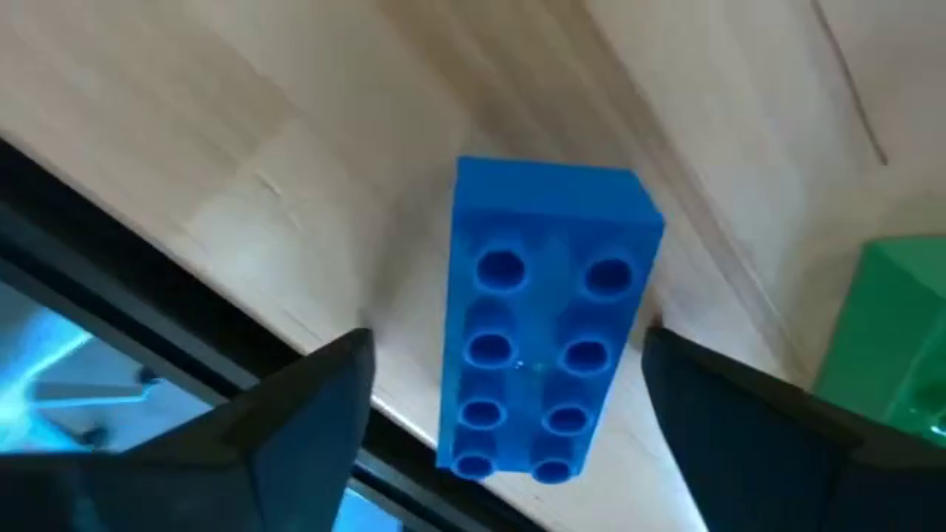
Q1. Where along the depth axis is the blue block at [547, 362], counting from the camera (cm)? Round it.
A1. 9 cm

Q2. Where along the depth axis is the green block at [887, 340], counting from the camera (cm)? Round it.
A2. 9 cm

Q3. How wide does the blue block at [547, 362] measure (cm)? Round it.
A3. 3 cm

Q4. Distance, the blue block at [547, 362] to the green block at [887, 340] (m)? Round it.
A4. 0.07 m

